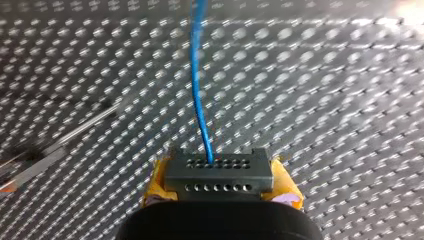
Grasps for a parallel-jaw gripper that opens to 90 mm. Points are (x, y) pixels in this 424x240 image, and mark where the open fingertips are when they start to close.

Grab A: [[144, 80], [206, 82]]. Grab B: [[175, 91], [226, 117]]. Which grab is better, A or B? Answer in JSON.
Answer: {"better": "B", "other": "finger_hits_object"}

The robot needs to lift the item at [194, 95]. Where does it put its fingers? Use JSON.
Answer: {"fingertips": [[175, 84], [216, 116]]}

